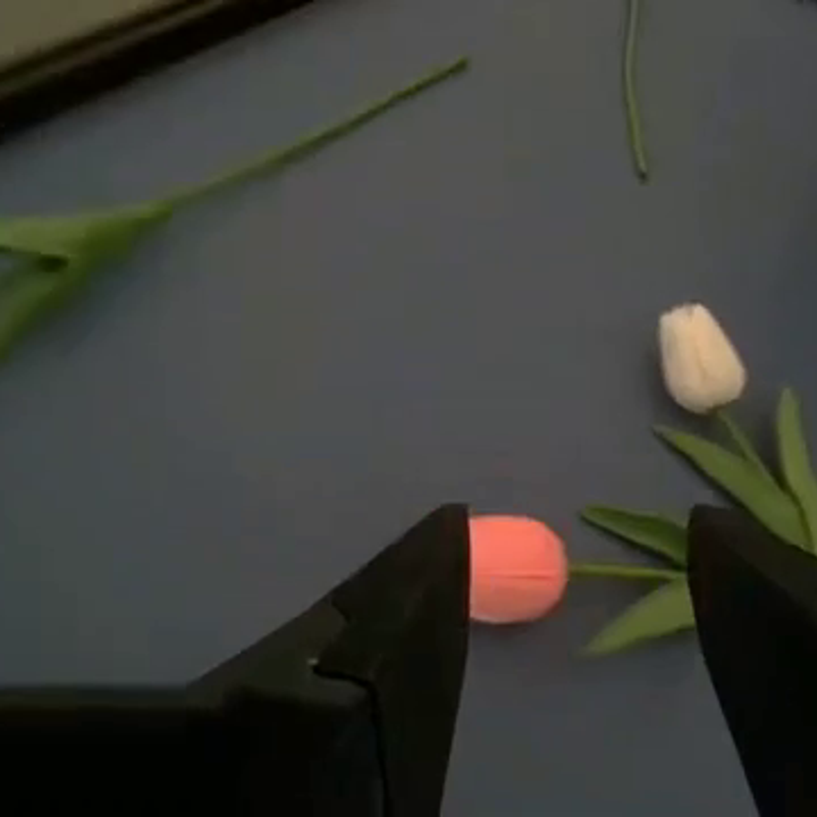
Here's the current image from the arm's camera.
If a robot asked for the item further right, in the camera's view, chose wrongly, which did it take, the pink tulip @ [514, 570] or the white tulip @ [700, 357]? The pink tulip.
Which of the pink tulip @ [514, 570] or the white tulip @ [700, 357] survives longer if the picture is cropped upward from its bottom? The white tulip.
Scanning upward from the bottom edge of the image, which of the white tulip @ [700, 357] or the pink tulip @ [514, 570] do you hit last? The white tulip.
If the white tulip @ [700, 357] slides right in the image, does the sideways gap between it and the pink tulip @ [514, 570] get smaller? No.
